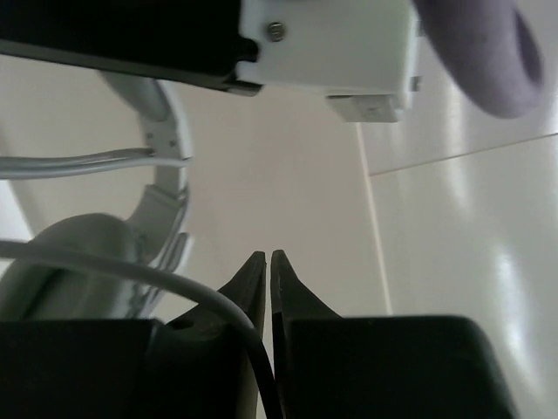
[request] How far is the fingertip position from the grey ear cushion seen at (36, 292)? [cm] Number only.
[reply] 14.7
